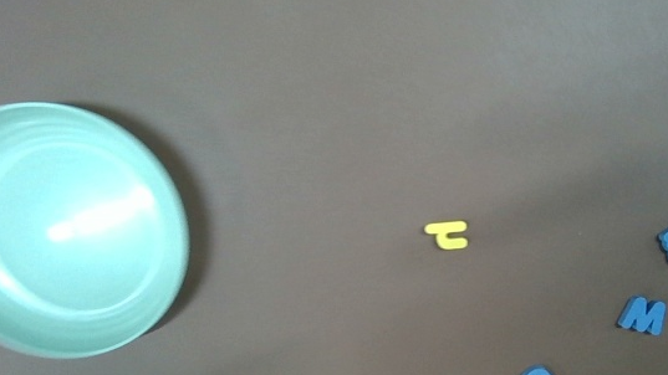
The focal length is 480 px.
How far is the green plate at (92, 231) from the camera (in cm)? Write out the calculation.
Actual size ≈ 19.1 cm
Edges: (92, 113), (92, 354)
Size in the image = 354 − 113 = 241 px
Distance = focal length × actual size / size in the image = 480 × 19.1 / 241 = 38.0 cm
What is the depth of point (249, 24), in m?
0.371
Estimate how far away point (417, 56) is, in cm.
38.4
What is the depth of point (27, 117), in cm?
35.7
